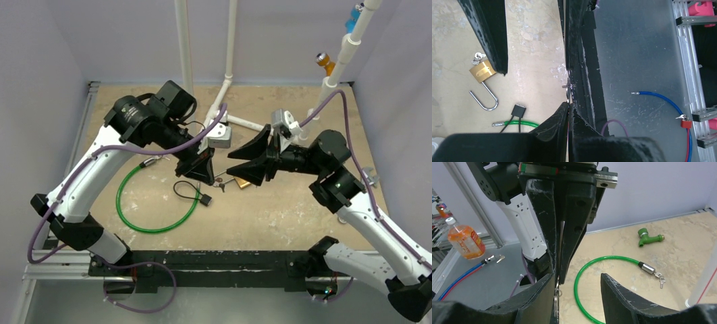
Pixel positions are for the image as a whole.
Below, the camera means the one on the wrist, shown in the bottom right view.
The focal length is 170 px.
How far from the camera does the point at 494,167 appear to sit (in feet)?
1.191

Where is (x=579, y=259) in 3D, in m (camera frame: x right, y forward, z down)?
(0.019, 0.683, 0.069)

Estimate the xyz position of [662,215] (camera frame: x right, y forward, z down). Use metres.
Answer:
(0.440, 0.837, -0.138)

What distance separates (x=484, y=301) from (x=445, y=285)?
23.6cm

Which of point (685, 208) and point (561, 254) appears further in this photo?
point (685, 208)

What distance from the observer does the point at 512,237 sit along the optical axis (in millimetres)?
846

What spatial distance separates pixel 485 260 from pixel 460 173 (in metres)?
0.353

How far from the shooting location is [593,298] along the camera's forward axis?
53.8 cm

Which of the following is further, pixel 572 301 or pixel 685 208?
pixel 685 208

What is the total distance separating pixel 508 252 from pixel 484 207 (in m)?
0.218

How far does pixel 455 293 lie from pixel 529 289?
737 mm

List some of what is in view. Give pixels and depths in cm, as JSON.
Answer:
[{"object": "green hose fitting", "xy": [646, 236], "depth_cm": 66.8}]

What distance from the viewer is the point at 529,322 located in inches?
2.74

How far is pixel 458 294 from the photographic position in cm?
65.6

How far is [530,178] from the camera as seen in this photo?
0.436 feet

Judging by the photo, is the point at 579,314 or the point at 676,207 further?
the point at 676,207

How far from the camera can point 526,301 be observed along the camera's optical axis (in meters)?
0.081

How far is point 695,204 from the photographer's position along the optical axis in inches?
31.81
